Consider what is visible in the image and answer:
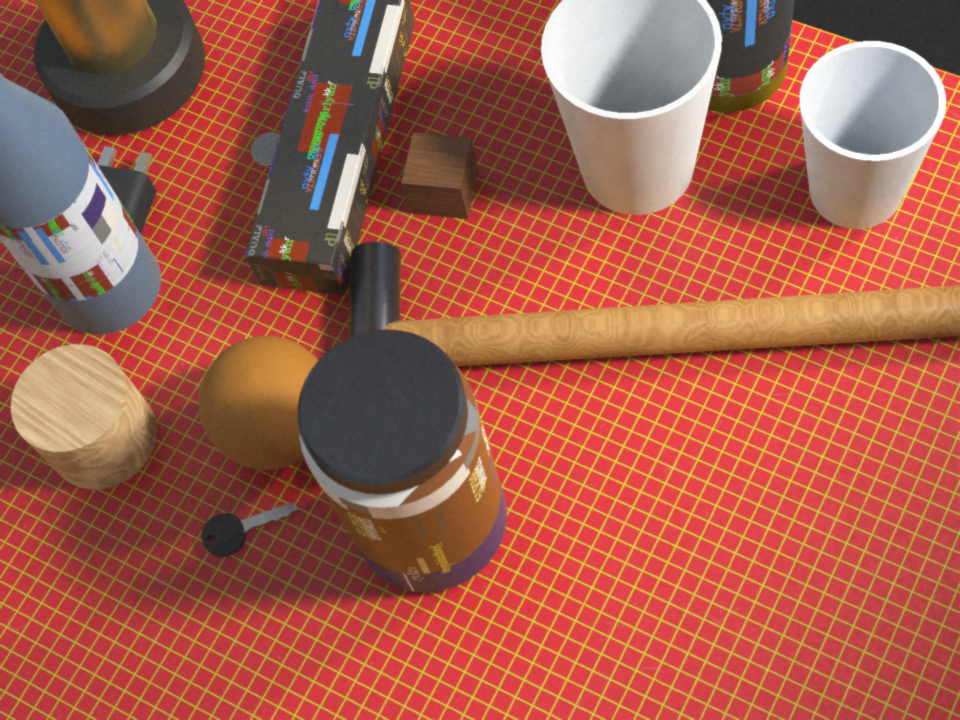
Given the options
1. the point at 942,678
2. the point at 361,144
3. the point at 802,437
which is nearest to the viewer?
the point at 942,678

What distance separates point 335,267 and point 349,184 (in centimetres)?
4.6

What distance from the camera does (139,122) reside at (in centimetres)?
89.5

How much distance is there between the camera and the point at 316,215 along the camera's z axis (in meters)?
0.83

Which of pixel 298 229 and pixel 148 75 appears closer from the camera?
pixel 298 229

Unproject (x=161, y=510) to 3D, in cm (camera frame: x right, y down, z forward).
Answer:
(-16.2, 7.7, 80.4)

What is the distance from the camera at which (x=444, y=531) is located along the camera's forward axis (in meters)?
0.70

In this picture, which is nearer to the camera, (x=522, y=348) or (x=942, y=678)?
(x=942, y=678)

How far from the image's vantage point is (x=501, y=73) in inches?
35.19

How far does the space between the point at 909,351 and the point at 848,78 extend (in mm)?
141

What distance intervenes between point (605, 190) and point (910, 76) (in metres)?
0.16

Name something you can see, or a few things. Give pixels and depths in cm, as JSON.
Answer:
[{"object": "key", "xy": [237, 529], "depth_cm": 79.1}, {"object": "cup", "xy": [867, 120], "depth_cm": 81.8}]

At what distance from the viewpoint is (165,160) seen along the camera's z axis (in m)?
0.90

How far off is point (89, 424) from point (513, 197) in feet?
0.84

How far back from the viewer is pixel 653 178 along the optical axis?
2.636 feet

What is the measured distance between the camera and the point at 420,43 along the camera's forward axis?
0.91 metres

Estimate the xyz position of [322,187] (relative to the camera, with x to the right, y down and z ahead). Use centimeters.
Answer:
(-8.3, -9.1, 83.3)

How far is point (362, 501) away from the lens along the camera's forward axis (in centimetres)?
65.5
